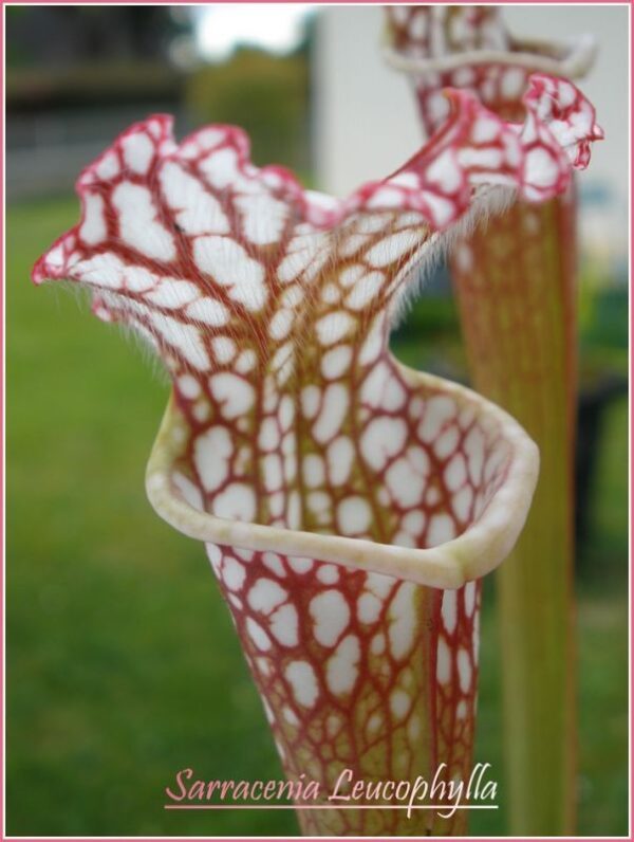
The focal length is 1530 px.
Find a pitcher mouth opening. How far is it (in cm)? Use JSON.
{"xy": [365, 549], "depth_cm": 19.1}
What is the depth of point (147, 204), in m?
0.192
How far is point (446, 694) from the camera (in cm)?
19.7
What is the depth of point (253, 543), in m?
0.192
